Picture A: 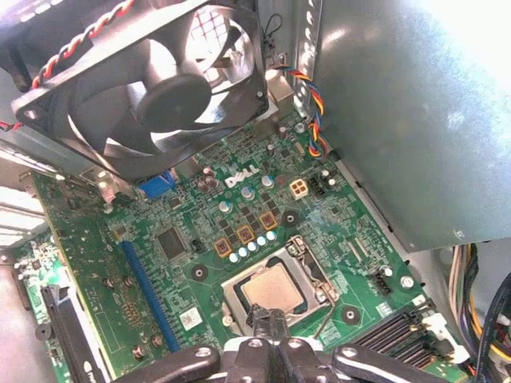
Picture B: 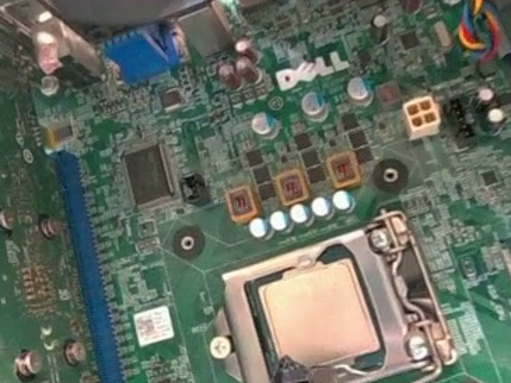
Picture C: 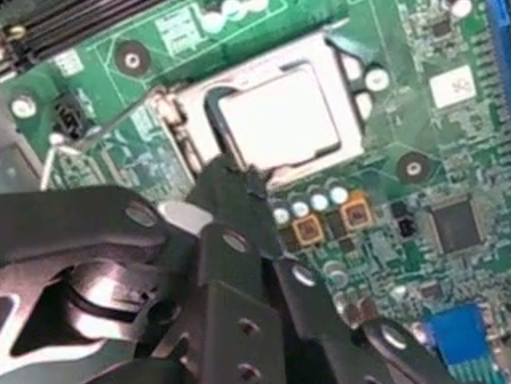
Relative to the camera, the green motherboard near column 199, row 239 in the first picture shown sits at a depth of 23.5 cm.
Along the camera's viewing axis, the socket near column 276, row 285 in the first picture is 21.5 cm out.
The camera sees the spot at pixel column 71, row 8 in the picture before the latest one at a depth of 14.9 cm.
